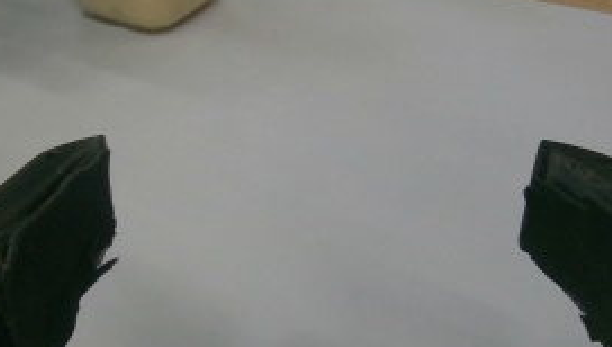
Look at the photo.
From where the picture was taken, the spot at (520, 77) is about 289 mm away.
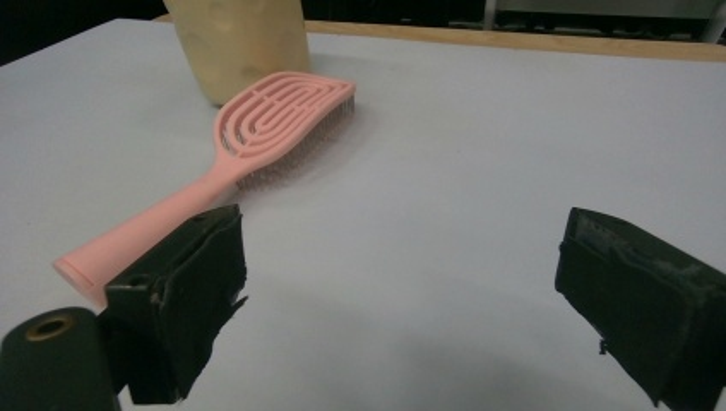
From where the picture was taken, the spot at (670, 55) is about 367 mm away.
